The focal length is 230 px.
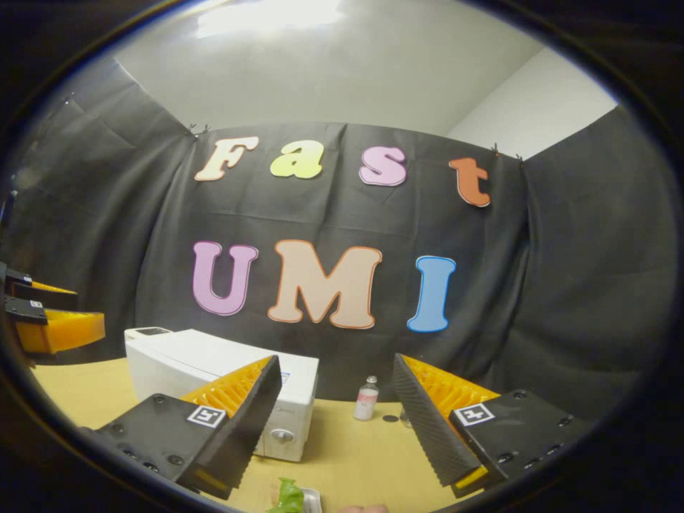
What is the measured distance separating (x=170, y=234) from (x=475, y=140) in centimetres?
221.1

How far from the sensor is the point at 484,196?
0.794 meters

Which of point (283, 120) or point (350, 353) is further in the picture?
point (283, 120)

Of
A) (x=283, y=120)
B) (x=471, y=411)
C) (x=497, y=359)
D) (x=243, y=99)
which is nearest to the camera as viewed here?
(x=471, y=411)

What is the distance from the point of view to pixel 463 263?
0.761 metres

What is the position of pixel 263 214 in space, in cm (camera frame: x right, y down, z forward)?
(-29.5, -18.2, 80.8)

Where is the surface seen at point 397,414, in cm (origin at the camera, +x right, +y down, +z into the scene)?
(19.9, 62.9, 60.3)

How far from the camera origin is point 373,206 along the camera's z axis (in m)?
0.812

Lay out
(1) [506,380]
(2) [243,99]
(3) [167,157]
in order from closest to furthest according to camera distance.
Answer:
(1) [506,380] → (3) [167,157] → (2) [243,99]

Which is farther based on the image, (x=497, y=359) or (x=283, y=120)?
(x=283, y=120)

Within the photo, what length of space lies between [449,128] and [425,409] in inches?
106.43

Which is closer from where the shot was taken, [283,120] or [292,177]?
[292,177]

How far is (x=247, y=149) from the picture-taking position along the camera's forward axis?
2.942 feet

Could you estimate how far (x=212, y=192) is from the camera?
0.836m

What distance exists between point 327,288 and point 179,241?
2.198 ft

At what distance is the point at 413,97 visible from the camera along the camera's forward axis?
5.094 ft

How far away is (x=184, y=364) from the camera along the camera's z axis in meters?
0.326

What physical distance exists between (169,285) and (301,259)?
1.928ft

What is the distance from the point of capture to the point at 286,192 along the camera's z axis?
2.721 feet

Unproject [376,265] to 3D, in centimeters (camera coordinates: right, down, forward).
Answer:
(11.7, 3.4, 76.2)

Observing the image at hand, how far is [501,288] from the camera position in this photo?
725 millimetres

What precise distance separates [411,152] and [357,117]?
147.0cm

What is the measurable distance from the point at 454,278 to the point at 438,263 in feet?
0.298
